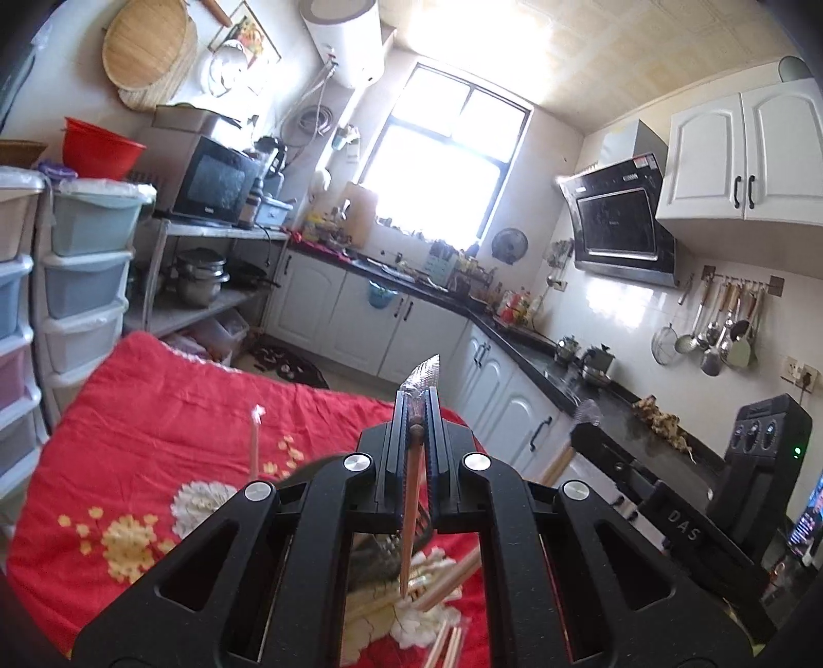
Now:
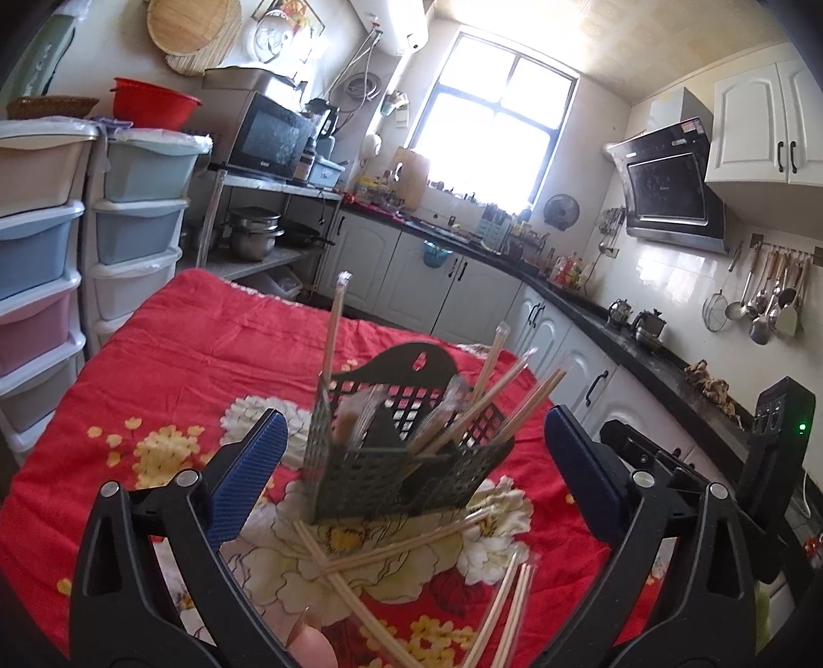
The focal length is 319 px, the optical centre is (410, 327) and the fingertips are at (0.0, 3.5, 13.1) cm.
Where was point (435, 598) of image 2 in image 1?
[373, 661]
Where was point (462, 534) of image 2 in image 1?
[394, 606]
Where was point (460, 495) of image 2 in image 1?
[391, 569]
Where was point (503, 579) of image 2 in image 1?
[435, 641]
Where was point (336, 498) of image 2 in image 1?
[276, 584]
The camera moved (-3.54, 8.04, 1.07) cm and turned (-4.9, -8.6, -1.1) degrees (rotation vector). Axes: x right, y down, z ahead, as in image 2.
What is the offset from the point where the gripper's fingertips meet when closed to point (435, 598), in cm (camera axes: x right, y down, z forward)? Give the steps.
Same point in image 1: (373, 661)
Lens distortion: too large to triangulate
Depth by eye ≈ 19.5 cm
Right of the camera ≈ 2.1 cm
Down from the camera ≈ 23.0 cm
From the fingertips = (right, down, depth) − fingertips = (2.1, 23.0, 19.5) − (0.0, 3.5, 13.1) = (2.1, 19.5, 6.4) cm
Would the fingertips close on that exact spot? no
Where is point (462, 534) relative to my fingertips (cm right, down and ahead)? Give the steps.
Same point in image 1: (394, 606)
Lens distortion: too large to triangulate
Depth by eye ≈ 26.9 cm
Right of the camera ≈ 5.2 cm
Down from the camera ≈ 20.9 cm
From the fingertips = (right, down, depth) − fingertips = (5.2, 20.9, 26.9) − (0.0, 3.5, 13.1) = (5.2, 17.4, 13.8) cm
Would the fingertips close on that exact spot? no
